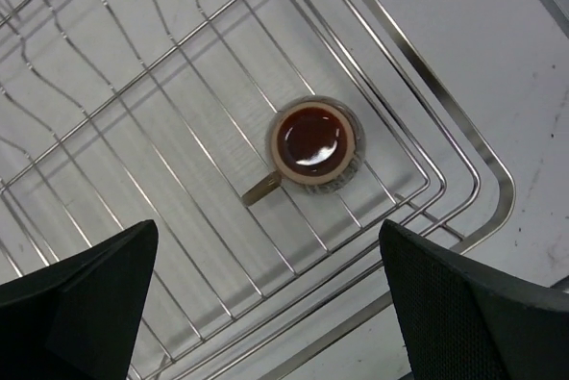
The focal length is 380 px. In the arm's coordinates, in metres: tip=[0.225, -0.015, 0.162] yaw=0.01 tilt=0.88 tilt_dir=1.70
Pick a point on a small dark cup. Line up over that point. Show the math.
Small dark cup: pixel (315, 145)
Going straight down, the gripper lands at: (296, 198)
Gap right in the image ≈ 0.019 m
Gap up in the image ≈ 0.034 m
Image right, in the arm's axes = (cos(yaw), sin(yaw)) = (cos(0.01), sin(0.01)) = (1.000, 0.010)
Image up, in the arm's axes = (-sin(yaw), cos(yaw)) = (-0.010, 1.000)
Move = gap right · image right + gap up · image up = 0.019 · (1.000, 0.010) + 0.034 · (-0.010, 1.000) = (0.019, 0.034) m
Goal = tip + move = (0.225, -0.015) + (0.019, 0.034) = (0.244, 0.019) m
Length of the move = √(0.019² + 0.034²) = 0.039 m
Lined up already (within 0.02 m)? 0.039 ≥ 0.02, so no
